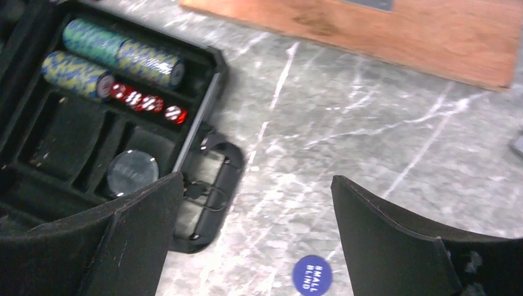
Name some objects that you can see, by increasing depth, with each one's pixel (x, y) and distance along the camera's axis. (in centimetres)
- red die: [176, 115], 31.7 cm
- red die: [155, 104], 31.9 cm
- red die: [134, 100], 31.9 cm
- red die: [119, 91], 32.1 cm
- blue small blind button: [312, 275], 32.1 cm
- black poker chip case: [113, 161], 32.3 cm
- brown wooden board: [472, 42], 34.3 cm

